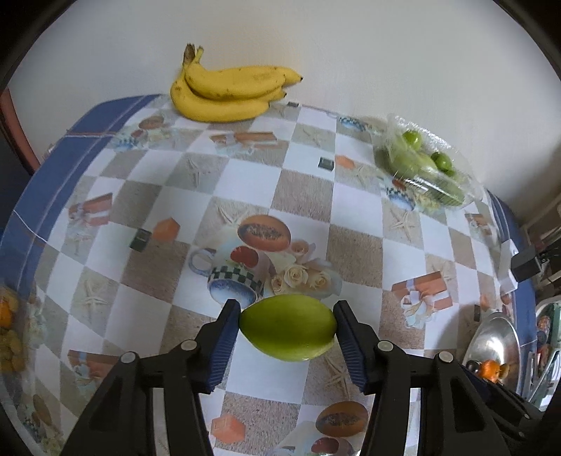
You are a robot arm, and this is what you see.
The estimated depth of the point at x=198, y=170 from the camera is 234 millimetres.
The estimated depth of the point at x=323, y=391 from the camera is 156 millimetres.
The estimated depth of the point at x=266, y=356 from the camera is 165 millimetres.
